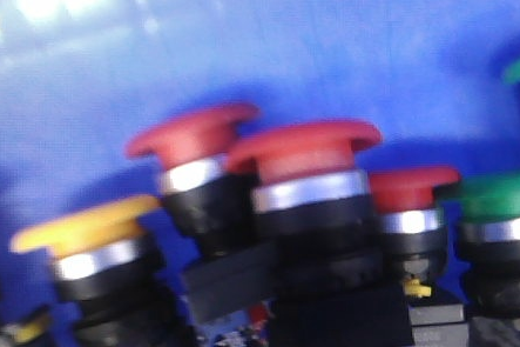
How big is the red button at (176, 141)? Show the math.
Actual size ≈ 3.4 cm
Edge pixels: (130, 156), (255, 116)
Size in pixels = √((255 − 130)² + (156 − 116)²) = 131 px
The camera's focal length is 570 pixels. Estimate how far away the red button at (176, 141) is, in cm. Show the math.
Depth = focal length × actual size / size in pixels = 570 × 3.4 / 131 = 14.8 cm
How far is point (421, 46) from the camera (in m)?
0.18
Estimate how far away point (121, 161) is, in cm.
17.1
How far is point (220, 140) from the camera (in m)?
0.15
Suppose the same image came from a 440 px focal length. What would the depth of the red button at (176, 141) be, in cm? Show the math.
Depth = focal length × actual size / size in pixels = 440 × 3.4 / 131 = 11.4 cm
